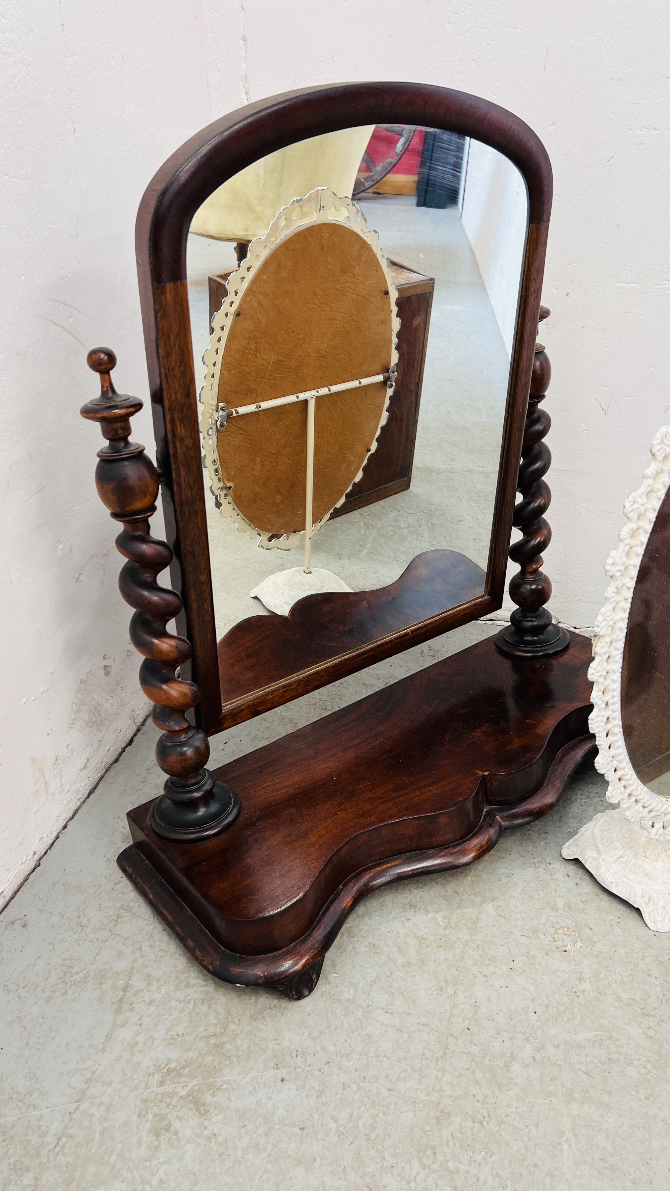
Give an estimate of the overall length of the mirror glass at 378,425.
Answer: 1.7 feet
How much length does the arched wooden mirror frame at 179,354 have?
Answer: 1.8 feet
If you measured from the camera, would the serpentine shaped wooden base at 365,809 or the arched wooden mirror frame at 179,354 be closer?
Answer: the arched wooden mirror frame
